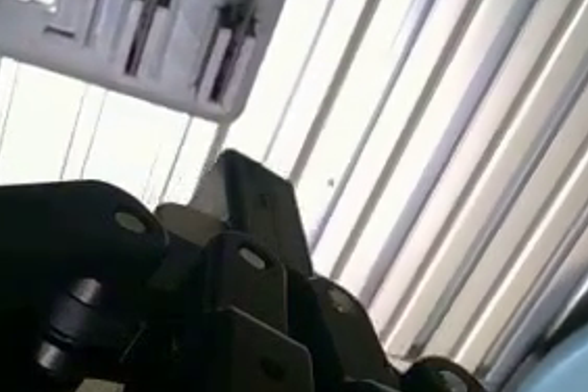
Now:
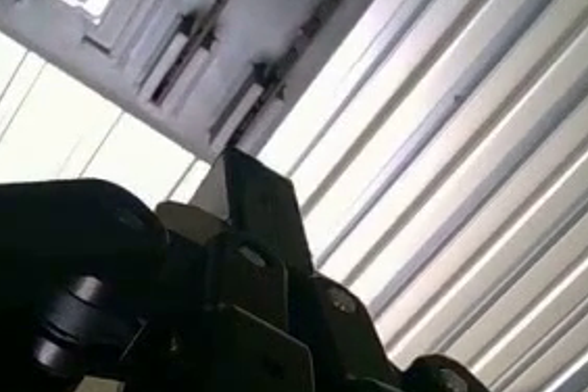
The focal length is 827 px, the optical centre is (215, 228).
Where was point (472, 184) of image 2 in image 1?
[473, 66]
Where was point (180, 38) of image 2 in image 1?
[136, 3]
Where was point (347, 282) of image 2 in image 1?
[374, 197]
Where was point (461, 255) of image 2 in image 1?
[482, 140]
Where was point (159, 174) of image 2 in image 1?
[157, 140]
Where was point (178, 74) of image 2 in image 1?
[144, 39]
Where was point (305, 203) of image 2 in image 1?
[311, 130]
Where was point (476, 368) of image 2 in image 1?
[528, 248]
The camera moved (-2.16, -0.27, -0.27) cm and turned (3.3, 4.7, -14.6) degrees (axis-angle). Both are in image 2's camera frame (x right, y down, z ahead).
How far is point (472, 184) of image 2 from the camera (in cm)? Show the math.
In image 1: (473, 66)
Lens distortion: small
Corrected for the turn = (473, 66) rotated by (-3.3, -4.7, 14.6) degrees = (425, 177)
Parallax in x = 425 - 472 = -47 px
Pixels from centre = 425 - 215 = 210 px
Depth = (focal length * move right - pixels from centre * move ahead) / parallax = (827 * (-2.16) - 210 * (-0.27)) / (-47) = (-1786.32 - (-56.7)) / (-47) = -1729.62 / (-47) = 36.8 cm
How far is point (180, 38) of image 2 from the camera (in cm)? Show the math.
In image 1: (136, 3)
Lens distortion: small
Corrected for the turn = (136, 3) rotated by (-3.3, -4.7, 14.6) degrees = (122, 30)
Parallax in x = 122 - 180 = -58 px
Pixels from centre = 122 - 215 = -93 px
Depth = (focal length * move right - pixels from centre * move ahead) / parallax = (827 * (-2.16) - (-93) * (-0.27)) / (-58) = (-1786.32 - 25.11) / (-58) = -1811.43 / (-58) = 31.2 cm
